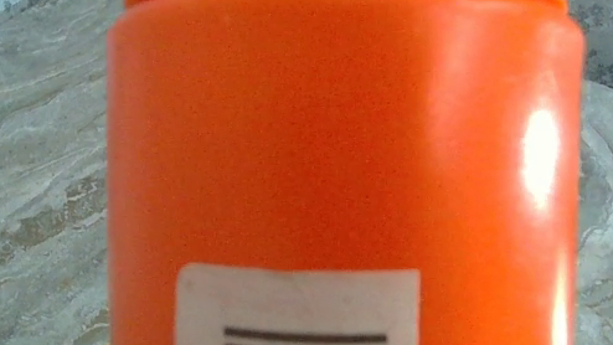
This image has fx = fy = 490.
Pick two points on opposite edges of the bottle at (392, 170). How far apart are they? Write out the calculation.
Actual size ≈ 5.2 cm
Edge pixels: (109, 170), (578, 170)
Size in the image = 578 - 109 = 469 px
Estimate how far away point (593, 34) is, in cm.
61.3
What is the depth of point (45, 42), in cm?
49.1
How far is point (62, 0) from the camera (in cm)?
54.2
